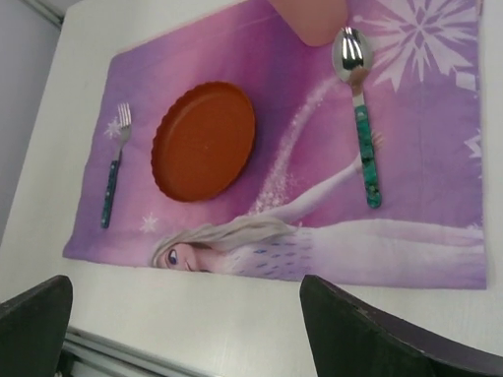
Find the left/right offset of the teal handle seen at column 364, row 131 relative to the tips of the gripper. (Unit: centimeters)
right: 18.5 centimeters
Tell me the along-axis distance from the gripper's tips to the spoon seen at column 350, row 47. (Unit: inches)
13.7 inches
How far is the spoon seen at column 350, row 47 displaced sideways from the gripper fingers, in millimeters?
right: 179 millimeters
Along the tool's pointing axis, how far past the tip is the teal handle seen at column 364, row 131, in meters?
0.259 meters
